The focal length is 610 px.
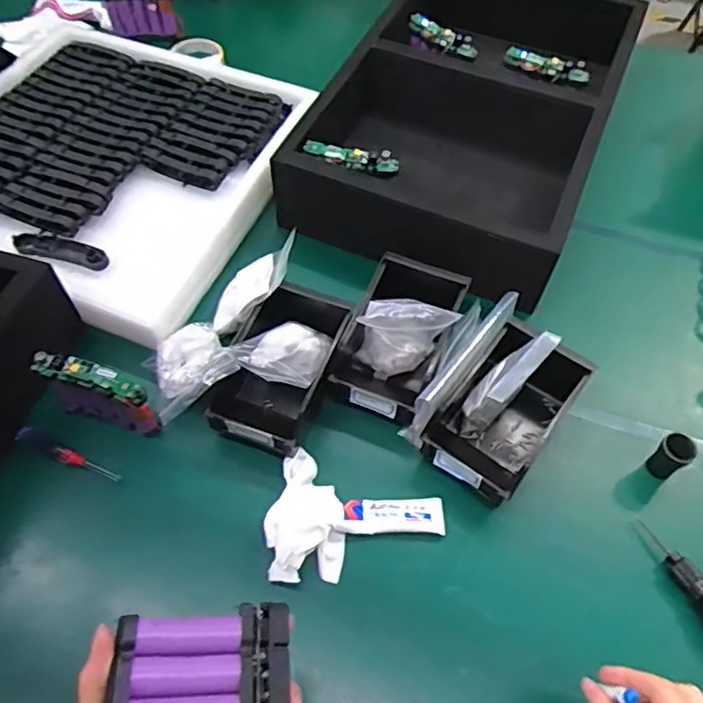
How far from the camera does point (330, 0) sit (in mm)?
1453

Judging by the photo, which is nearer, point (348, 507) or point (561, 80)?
point (348, 507)

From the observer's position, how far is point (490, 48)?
3.015 feet

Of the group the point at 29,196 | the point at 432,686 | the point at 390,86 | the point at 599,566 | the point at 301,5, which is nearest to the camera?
the point at 432,686

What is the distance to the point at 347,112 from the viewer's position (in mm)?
861

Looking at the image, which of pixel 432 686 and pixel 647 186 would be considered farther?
pixel 647 186

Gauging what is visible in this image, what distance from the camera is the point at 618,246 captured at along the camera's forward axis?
84.8cm

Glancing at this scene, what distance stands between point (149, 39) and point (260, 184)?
46.8 cm

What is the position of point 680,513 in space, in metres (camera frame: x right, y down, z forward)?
(0.342, 0.168, 0.633)

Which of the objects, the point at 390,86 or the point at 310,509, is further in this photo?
the point at 390,86

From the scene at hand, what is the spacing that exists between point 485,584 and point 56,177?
86.2 centimetres

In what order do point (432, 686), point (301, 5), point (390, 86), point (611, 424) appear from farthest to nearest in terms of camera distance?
point (301, 5) → point (390, 86) → point (611, 424) → point (432, 686)

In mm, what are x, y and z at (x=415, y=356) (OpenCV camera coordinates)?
(73, 6, 695)

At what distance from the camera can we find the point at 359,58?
0.85m

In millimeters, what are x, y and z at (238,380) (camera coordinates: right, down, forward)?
(-123, 31, 664)

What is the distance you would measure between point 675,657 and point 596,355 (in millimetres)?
334

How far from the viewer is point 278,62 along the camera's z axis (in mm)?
1379

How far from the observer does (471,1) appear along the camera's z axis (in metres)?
1.14

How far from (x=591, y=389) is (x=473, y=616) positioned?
30.2cm

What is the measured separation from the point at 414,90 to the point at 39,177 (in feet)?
1.93

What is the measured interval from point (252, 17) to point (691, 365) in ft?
3.54

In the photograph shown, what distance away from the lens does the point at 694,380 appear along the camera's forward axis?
72.4 cm

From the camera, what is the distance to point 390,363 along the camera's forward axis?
687 millimetres
